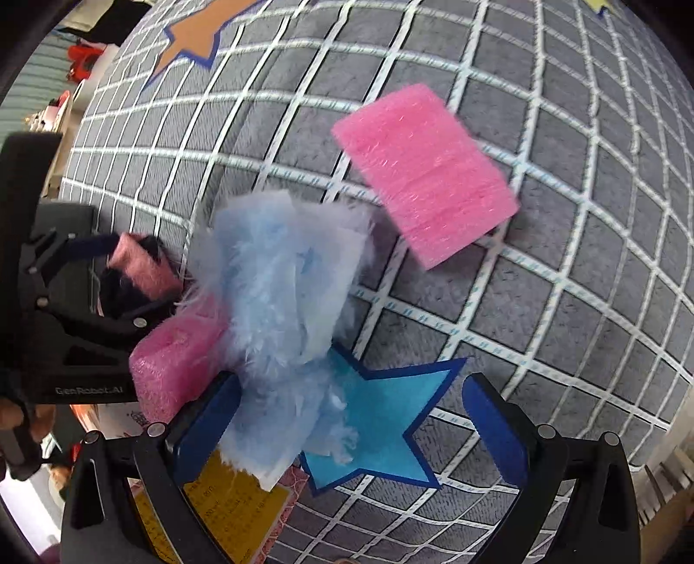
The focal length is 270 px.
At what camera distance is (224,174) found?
0.490 ft

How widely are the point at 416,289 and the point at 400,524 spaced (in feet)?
0.662

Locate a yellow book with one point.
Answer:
[225, 499]

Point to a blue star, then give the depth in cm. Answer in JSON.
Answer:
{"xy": [381, 416], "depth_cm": 15.2}

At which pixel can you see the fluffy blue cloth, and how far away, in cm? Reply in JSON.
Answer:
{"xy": [282, 286], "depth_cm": 11.1}

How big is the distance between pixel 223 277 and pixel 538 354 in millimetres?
173

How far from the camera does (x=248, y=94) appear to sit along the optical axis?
0.137 meters

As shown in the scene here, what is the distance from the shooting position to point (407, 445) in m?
0.152

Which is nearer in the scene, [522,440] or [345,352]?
[522,440]

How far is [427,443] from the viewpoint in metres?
0.148

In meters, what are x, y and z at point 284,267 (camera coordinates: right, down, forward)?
(-0.028, -0.012, 0.110)

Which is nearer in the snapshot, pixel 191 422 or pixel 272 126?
pixel 191 422

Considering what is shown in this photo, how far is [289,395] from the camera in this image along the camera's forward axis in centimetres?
11.6

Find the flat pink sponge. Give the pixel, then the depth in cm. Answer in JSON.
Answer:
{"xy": [425, 169], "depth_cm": 10.6}

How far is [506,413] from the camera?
77mm

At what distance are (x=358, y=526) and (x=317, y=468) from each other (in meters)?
0.083

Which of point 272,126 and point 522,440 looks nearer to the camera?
point 522,440

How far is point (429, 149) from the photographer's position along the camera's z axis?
4.08 inches

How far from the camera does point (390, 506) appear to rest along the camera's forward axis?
0.539ft

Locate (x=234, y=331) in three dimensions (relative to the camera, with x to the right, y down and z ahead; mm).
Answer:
(-53, 16, 114)

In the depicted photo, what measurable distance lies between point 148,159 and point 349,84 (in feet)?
0.605
